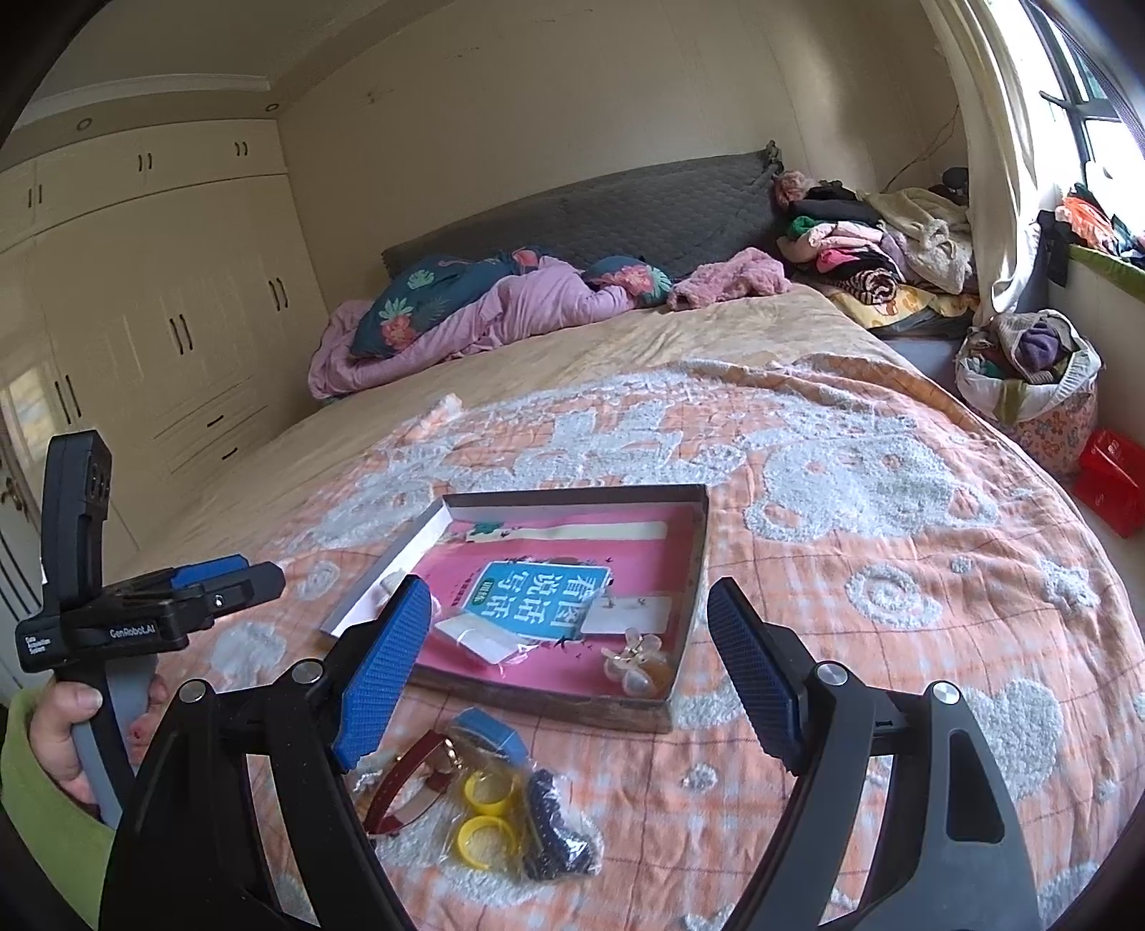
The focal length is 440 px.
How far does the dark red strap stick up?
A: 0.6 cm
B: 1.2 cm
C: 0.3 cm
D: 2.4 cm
D
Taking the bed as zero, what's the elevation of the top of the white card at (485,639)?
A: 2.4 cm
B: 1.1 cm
A
